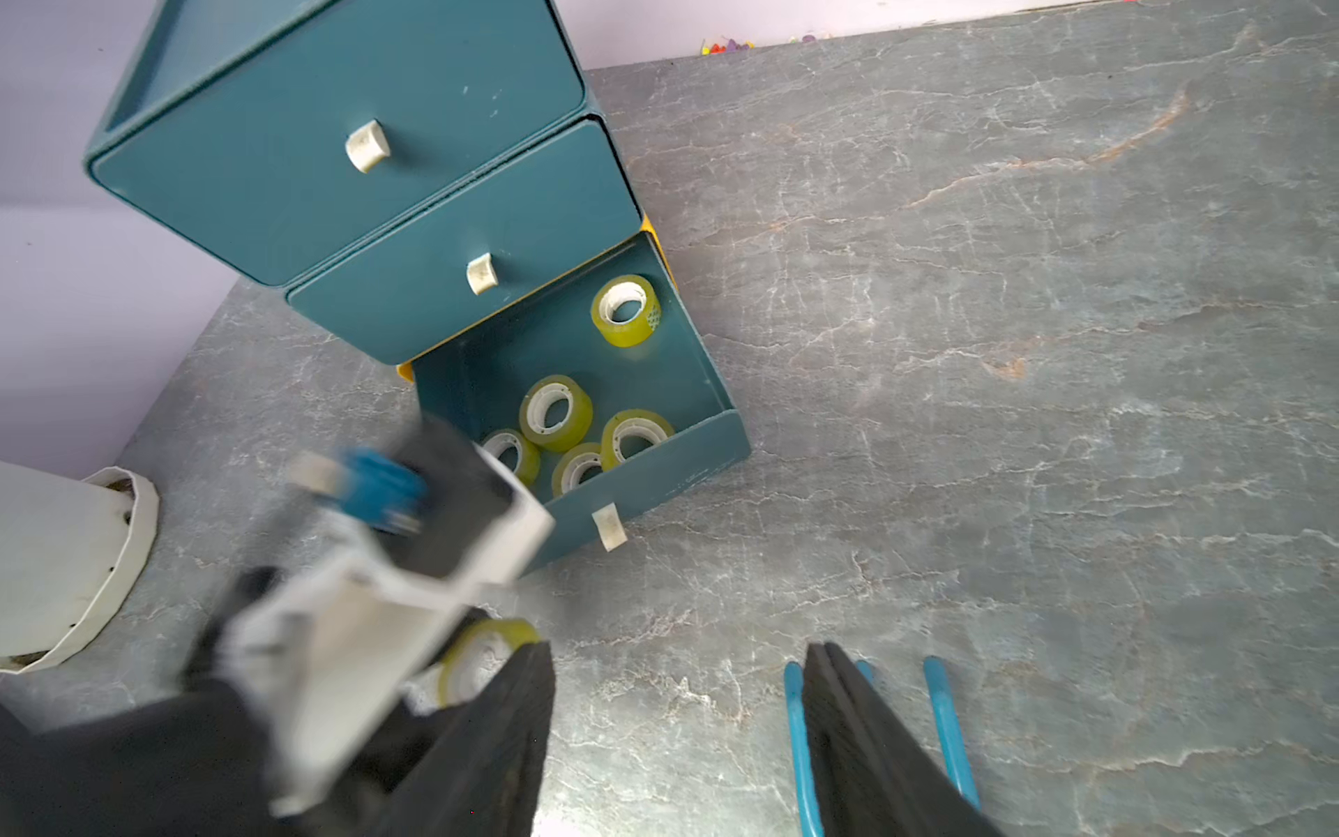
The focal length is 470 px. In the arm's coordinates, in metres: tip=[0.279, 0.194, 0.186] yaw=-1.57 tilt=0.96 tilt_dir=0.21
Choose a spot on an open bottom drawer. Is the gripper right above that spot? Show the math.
Open bottom drawer: at (713, 441)
Spot straight below the gripper: (768, 669)
Offset right in the picture ≈ -0.015 m
Offset up in the picture ≈ 0.103 m
Picture right, in the arm's axes = (cos(yaw), sin(yaw)) = (cos(-1.57), sin(-1.57)) = (0.001, -1.000)
Picture up, in the arm's axes = (-sin(yaw), cos(yaw)) = (1.000, 0.001)
Move = offset right × picture right + offset up × picture up = -0.015 × (0.001, -1.000) + 0.103 × (1.000, 0.001) = (0.103, 0.015) m
Goal = tip + move = (0.279, 0.194) + (0.103, 0.015) = (0.382, 0.209) m
Distance to move = √(0.103² + 0.015²) = 0.104 m
Lined up (within 0.02 m)? 0.104 ≥ 0.02, so no
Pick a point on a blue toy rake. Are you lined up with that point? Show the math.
Blue toy rake: at (941, 726)
Spot straight below the gripper: (768, 669)
Offset right in the picture ≈ 0.074 m
Offset up in the picture ≈ -0.019 m
Picture right, in the arm's axes = (cos(yaw), sin(yaw)) = (cos(-1.57), sin(-1.57)) = (0.001, -1.000)
Picture up, in the arm's axes = (-sin(yaw), cos(yaw)) = (1.000, 0.001)
Move = offset right × picture right + offset up × picture up = 0.074 × (0.001, -1.000) + (-0.019) × (1.000, 0.001) = (-0.019, -0.074) m
Goal = tip + move = (0.279, 0.194) + (-0.019, -0.074) = (0.260, 0.120) m
Distance to move = √((-0.019)² + (-0.074)²) = 0.076 m
Lined up (within 0.02 m)? 0.076 ≥ 0.02, so no
